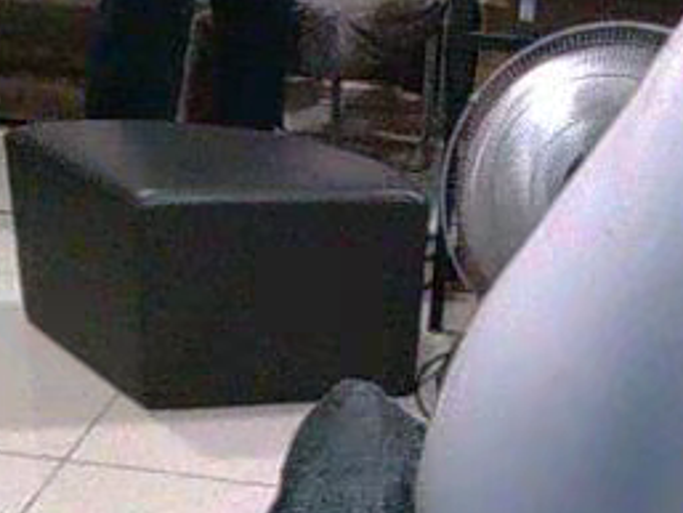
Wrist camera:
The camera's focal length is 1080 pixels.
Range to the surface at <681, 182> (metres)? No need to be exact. 0.06 metres or so.
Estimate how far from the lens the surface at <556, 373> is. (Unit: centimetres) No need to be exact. Approximately 7 centimetres.
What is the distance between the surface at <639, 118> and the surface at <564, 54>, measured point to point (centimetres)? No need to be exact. 131 centimetres or so.
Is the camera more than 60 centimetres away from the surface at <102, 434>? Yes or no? yes
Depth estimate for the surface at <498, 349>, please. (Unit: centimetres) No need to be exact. The surface at <498, 349> sits about 7 centimetres away.
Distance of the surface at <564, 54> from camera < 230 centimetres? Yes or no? yes
